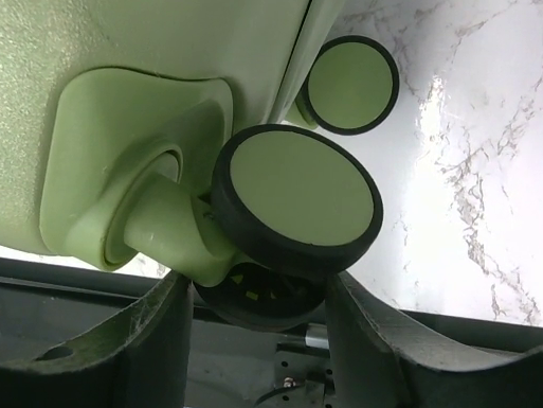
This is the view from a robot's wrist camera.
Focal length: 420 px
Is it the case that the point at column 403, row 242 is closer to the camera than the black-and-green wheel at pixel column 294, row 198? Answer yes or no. No.
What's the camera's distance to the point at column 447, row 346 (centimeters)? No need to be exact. Its depth is about 8 cm.
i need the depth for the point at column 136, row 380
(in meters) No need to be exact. Its depth is about 0.07 m.
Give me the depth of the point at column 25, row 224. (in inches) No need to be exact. 4 in, roughly.
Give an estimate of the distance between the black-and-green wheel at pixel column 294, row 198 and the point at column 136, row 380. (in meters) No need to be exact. Just about 0.07 m.
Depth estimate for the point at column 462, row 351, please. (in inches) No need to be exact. Approximately 3 in.
